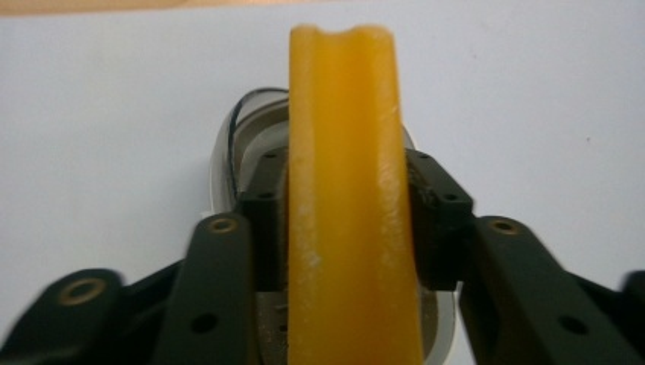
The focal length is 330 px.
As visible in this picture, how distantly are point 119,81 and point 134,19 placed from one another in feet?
0.133

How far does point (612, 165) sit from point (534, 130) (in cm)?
6.6

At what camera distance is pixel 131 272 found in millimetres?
148

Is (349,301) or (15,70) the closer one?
(349,301)

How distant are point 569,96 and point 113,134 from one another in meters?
0.304

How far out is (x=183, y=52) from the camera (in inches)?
7.22

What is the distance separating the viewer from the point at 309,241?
0.247 ft

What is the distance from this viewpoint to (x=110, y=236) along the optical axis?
0.493 feet

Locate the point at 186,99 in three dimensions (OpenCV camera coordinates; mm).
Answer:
(-73, -45, 177)

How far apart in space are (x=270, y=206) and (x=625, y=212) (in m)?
0.266

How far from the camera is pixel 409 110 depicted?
0.684ft

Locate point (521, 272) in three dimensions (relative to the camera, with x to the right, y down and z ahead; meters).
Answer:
(0.037, 0.017, 0.061)

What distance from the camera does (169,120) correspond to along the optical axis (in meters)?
0.172

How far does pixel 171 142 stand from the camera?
16.9 cm

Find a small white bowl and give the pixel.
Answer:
[228,152]

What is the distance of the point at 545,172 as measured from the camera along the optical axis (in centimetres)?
22.0

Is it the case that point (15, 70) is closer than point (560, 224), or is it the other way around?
point (15, 70)

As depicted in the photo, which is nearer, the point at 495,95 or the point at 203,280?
the point at 203,280
